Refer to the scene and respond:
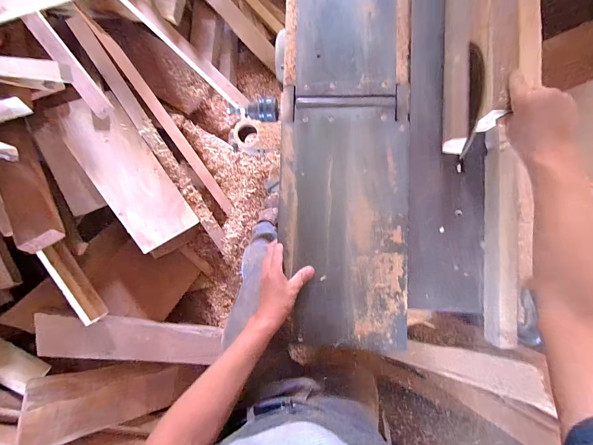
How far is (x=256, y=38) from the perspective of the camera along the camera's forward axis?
4.082 ft

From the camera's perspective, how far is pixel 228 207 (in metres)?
1.110

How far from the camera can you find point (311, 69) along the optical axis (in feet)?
1.905

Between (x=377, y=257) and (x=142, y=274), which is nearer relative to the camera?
(x=377, y=257)

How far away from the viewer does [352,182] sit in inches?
21.84

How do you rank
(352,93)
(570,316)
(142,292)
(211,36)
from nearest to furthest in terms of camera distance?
(570,316)
(352,93)
(142,292)
(211,36)

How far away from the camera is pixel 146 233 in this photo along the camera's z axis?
93.0cm

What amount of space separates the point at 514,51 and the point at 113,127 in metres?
1.089

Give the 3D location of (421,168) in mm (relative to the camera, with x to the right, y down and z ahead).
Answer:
(250, -108, 550)

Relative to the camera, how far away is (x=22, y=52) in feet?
2.401

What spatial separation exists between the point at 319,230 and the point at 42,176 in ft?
2.795

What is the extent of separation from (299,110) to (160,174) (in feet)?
2.075

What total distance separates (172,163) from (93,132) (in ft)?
0.810

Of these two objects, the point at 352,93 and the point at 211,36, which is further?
the point at 211,36

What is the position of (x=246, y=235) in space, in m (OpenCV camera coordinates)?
(-0.204, 0.053, 1.120)

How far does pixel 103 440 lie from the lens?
88.3 centimetres

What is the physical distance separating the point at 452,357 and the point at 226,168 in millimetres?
962

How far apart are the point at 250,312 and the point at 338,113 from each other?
0.463 metres

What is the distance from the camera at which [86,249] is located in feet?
3.144

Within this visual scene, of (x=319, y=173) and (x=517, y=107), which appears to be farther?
(x=319, y=173)

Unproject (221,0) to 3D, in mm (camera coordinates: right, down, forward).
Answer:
(-331, -984, 1213)

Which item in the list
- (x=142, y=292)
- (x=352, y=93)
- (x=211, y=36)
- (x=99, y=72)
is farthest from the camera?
(x=211, y=36)

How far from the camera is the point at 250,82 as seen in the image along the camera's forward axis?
1237 mm
